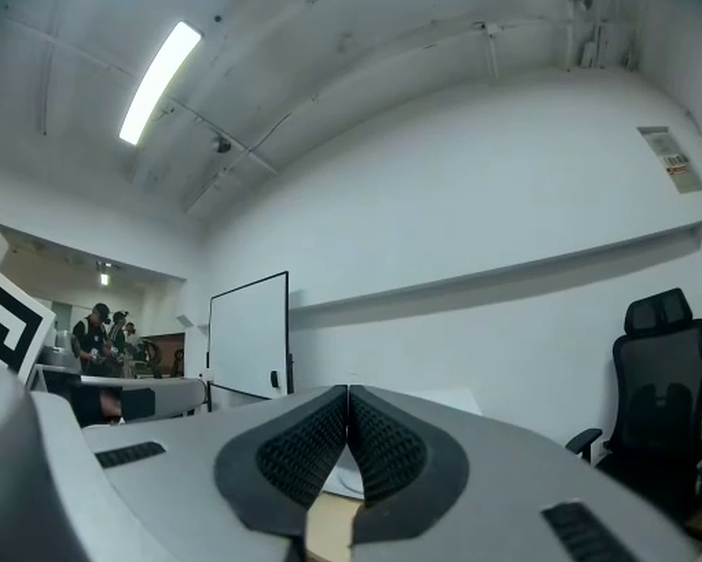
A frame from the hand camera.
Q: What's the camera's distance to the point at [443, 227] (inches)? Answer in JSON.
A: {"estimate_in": 43.3}
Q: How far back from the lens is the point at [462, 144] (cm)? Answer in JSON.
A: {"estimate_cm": 113.1}
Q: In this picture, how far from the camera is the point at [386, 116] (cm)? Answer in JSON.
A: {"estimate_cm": 152.9}
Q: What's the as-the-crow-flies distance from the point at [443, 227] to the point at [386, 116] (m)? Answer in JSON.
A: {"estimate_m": 1.227}
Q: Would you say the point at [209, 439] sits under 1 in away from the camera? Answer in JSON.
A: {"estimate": false}
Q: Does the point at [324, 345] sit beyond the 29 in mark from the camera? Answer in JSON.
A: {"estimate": true}
